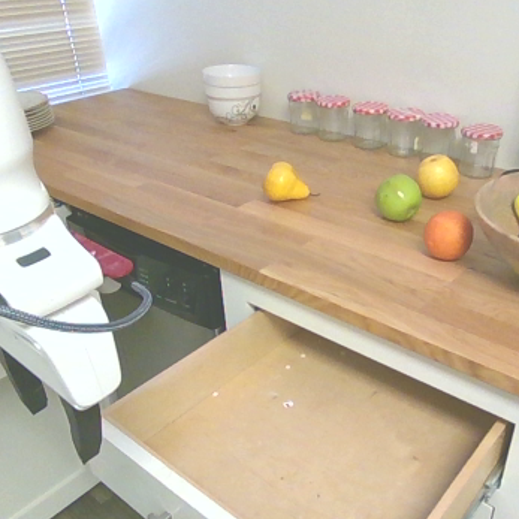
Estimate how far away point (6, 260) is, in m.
0.381
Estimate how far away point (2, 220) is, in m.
0.378
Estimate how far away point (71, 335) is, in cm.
38.8
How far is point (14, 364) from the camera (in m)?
0.512
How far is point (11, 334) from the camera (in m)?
0.440
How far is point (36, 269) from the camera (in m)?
0.379
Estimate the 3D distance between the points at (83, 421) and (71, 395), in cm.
7.4
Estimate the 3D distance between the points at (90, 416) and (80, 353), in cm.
10.3
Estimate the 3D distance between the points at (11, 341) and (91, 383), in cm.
9.2
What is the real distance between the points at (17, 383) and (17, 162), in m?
0.236
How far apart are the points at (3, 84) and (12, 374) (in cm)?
27.0
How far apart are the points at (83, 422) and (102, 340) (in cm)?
10.6
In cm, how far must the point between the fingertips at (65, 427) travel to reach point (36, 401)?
4.2
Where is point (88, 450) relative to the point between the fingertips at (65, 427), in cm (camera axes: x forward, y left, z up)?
-3.1, -3.4, -1.4
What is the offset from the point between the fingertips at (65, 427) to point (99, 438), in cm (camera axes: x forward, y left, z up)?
-2.8, -4.2, -0.4
